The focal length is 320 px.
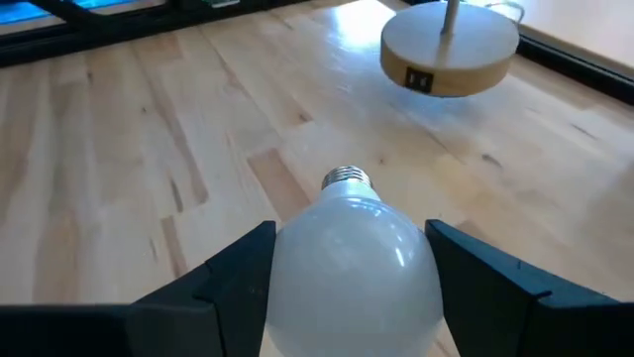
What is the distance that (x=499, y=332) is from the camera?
66 mm

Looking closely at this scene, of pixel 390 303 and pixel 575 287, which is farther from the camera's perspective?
pixel 390 303

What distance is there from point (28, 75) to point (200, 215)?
39.1cm

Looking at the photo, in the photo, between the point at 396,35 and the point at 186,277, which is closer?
the point at 186,277

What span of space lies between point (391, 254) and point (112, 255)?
0.776 ft

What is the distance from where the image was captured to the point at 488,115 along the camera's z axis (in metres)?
0.349

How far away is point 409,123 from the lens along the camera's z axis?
0.342m

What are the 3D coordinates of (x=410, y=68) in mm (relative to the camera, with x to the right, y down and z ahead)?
(86, -108, 313)

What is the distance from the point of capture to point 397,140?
324mm

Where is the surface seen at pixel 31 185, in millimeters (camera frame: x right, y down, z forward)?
(-269, 6, 293)

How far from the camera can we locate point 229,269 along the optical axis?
2.79 inches

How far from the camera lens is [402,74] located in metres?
0.324

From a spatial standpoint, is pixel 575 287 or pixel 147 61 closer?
pixel 575 287

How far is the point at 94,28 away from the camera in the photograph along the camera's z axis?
1.576ft

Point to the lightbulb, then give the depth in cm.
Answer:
[353,263], 8.6 cm

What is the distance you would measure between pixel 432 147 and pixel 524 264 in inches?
10.08

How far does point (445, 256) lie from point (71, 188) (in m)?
0.330

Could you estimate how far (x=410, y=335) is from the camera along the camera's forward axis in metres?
0.086
